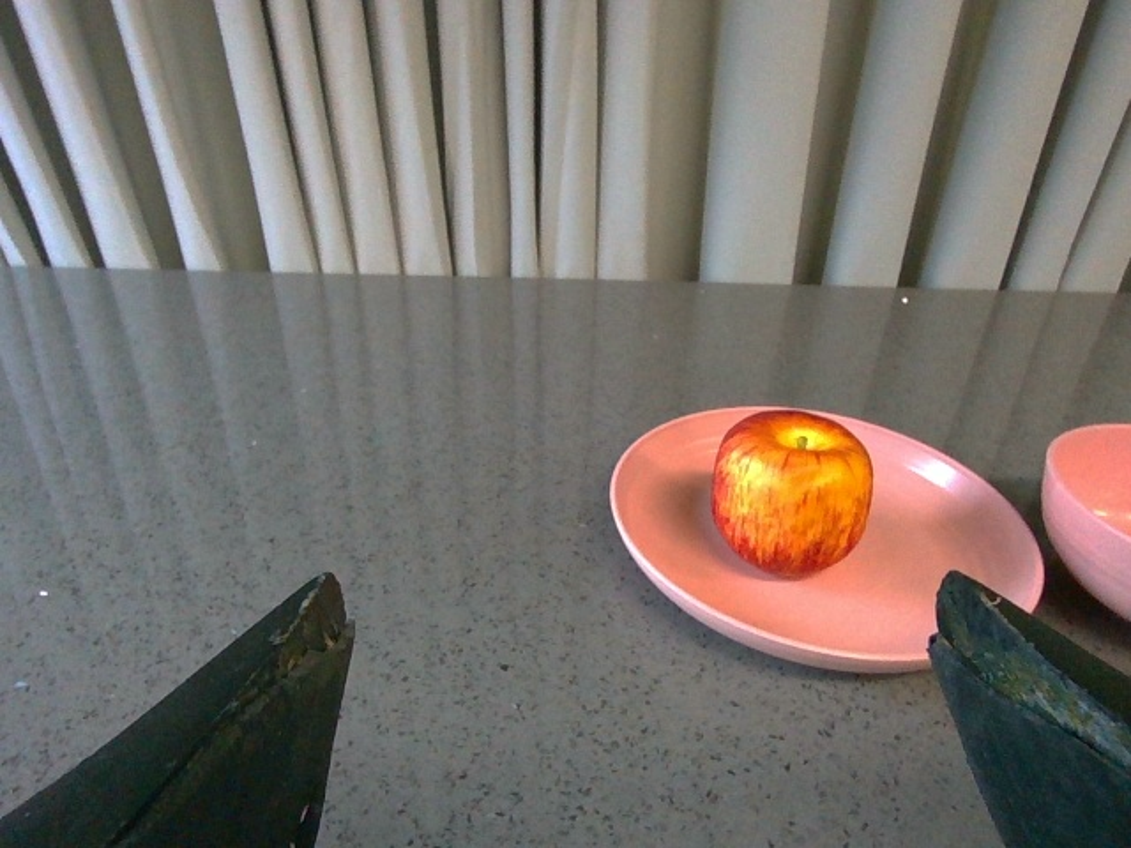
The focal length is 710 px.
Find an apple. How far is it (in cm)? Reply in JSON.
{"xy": [790, 481], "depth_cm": 29.1}
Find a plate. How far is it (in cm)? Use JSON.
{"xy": [857, 617], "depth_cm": 30.6}
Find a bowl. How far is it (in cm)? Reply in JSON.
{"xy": [1089, 467], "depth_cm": 35.0}
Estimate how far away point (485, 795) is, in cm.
23.6
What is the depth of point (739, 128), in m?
0.66
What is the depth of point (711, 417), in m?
0.42
